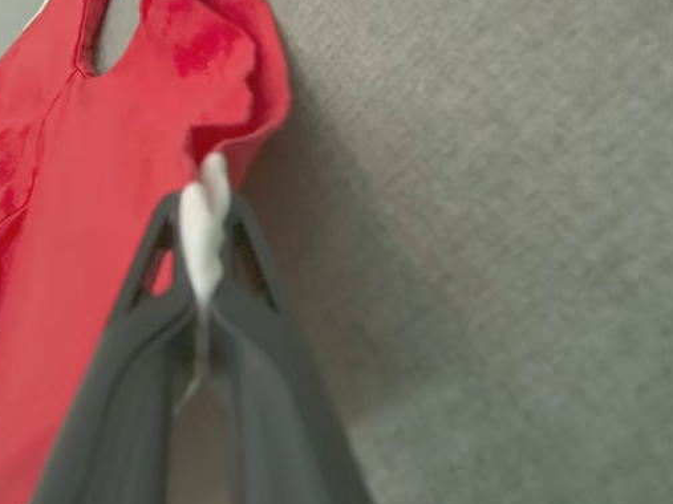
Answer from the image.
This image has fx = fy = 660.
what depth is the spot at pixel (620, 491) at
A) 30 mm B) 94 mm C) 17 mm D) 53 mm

B

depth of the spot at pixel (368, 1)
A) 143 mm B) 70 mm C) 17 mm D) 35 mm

A

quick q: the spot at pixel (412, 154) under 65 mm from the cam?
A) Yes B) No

B

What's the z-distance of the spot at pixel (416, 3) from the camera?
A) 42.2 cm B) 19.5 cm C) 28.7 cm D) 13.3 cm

D

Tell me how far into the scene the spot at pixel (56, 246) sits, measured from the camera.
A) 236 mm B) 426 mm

A

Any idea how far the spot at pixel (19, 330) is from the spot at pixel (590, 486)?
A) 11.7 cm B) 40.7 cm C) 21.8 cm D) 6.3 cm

C

